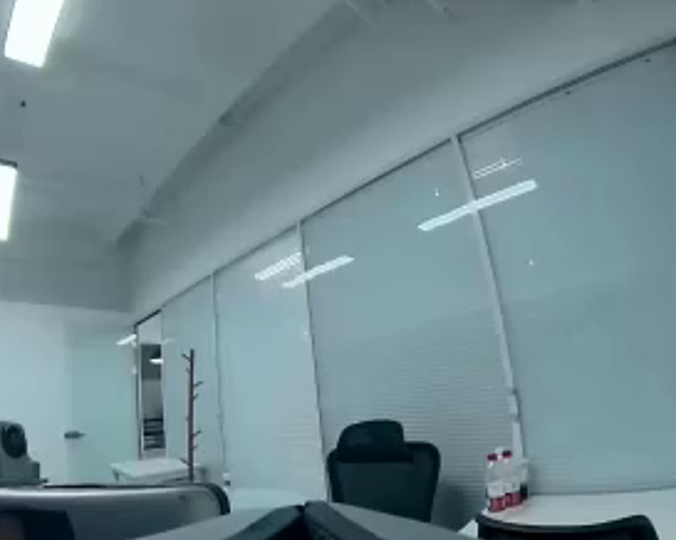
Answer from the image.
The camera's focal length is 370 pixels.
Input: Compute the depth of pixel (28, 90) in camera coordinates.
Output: 2.03 meters.
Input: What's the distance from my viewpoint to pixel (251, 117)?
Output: 2.97 meters.
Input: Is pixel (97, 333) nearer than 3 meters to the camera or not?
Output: No.
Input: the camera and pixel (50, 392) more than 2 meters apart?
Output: Yes.
